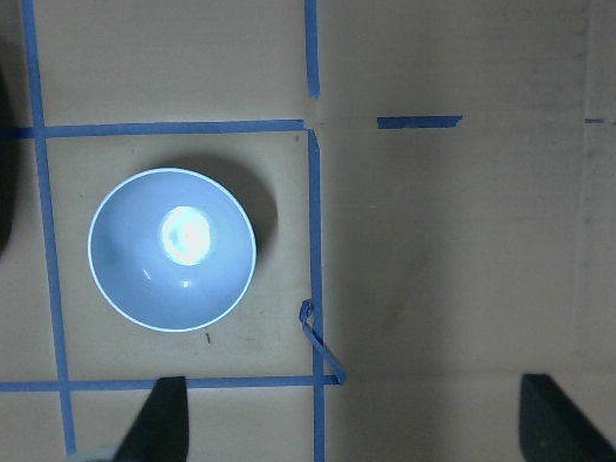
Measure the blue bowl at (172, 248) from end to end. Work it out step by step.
Actual size ≈ 13.5 cm
Edge pixels: (88, 249), (255, 249)
Size in pixels = 255 - 88 = 167 px
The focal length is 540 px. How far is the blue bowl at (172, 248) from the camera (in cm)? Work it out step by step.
Depth = focal length · actual size / size in pixels = 540 · 13.5 / 167 = 43.7 cm
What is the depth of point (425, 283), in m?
0.49
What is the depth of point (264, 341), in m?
0.50
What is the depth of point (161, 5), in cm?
45.5
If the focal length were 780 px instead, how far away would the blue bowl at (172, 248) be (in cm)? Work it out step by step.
Depth = focal length · actual size / size in pixels = 780 · 13.5 / 167 = 63.1 cm
